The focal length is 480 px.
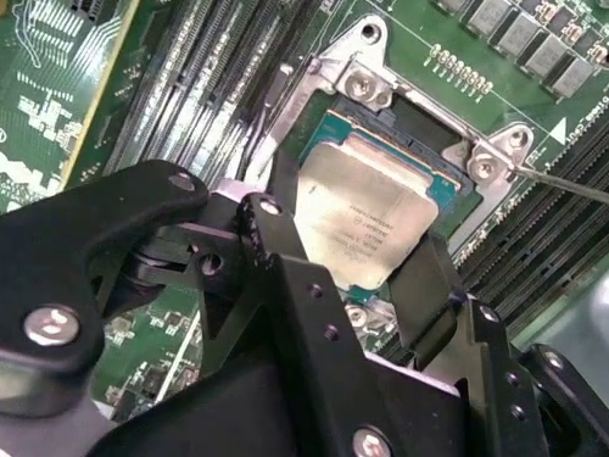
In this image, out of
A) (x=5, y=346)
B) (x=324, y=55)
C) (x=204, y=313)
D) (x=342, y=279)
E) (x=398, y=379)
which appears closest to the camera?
(x=5, y=346)

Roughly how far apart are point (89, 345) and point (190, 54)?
0.329 feet

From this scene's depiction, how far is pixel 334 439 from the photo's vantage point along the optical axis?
0.061 metres

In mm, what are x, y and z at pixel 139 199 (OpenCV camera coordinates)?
(-33, -6, 97)

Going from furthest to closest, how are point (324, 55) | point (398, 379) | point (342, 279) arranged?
1. point (342, 279)
2. point (324, 55)
3. point (398, 379)

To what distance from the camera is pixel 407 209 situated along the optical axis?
0.145m

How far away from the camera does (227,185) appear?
0.131 meters

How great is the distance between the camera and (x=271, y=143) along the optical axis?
0.498 feet

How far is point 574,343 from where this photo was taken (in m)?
0.170

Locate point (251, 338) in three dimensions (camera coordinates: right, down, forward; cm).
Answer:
(-1.0, 2.1, 9.4)

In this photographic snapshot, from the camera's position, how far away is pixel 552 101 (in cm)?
14.2

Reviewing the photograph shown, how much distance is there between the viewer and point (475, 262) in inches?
6.67

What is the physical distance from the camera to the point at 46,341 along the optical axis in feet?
0.200

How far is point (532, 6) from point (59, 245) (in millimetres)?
130

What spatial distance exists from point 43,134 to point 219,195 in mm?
73

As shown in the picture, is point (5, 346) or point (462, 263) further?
point (462, 263)

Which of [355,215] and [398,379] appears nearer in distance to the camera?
[398,379]

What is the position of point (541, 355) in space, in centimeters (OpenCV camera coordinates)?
(5.7, 3.0, 11.3)

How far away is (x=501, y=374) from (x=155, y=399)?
0.536 feet

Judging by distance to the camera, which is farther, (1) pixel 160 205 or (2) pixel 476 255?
(2) pixel 476 255

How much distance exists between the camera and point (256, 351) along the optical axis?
0.272 feet

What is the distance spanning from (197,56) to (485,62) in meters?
0.083
